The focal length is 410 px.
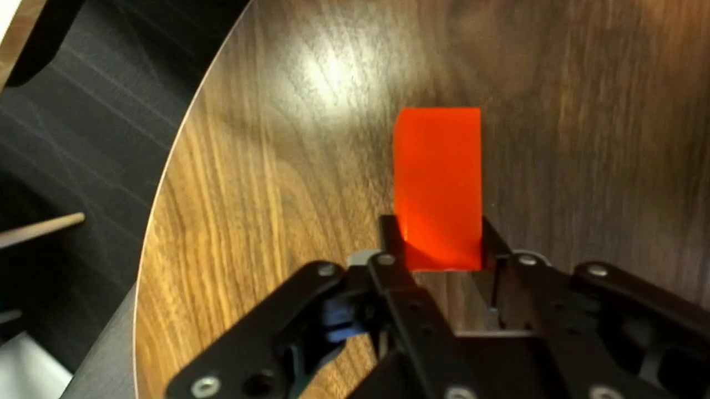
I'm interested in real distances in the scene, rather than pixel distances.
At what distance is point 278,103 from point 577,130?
0.147 metres

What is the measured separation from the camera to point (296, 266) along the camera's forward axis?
228 mm

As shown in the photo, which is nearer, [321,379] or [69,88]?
[321,379]

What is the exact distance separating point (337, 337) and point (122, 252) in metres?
1.527

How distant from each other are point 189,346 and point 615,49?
0.278 m

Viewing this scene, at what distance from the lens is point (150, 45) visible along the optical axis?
1.207 meters

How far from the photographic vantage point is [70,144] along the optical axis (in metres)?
1.316

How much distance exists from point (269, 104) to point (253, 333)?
0.461 ft

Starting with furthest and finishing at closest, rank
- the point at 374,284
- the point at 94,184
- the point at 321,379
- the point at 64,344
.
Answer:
the point at 64,344
the point at 94,184
the point at 321,379
the point at 374,284

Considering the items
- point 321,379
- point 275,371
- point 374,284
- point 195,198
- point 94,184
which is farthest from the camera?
point 94,184

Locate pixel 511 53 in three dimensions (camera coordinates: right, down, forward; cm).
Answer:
(7.2, -6.9, 19.0)

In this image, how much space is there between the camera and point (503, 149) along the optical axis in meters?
0.201

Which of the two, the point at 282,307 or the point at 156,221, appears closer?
the point at 282,307

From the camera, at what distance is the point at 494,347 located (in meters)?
0.093

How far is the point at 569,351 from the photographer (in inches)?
3.19

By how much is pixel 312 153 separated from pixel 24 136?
1.548 m

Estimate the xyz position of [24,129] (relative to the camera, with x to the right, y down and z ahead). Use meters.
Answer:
(-1.077, -0.231, 1.316)

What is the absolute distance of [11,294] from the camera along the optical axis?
149.9 cm

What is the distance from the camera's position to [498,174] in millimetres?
204

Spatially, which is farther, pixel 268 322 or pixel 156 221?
pixel 156 221

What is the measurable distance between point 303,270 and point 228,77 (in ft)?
0.422

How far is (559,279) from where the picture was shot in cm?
11.9

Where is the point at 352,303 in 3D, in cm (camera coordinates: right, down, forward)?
(-0.2, 3.0, 11.8)
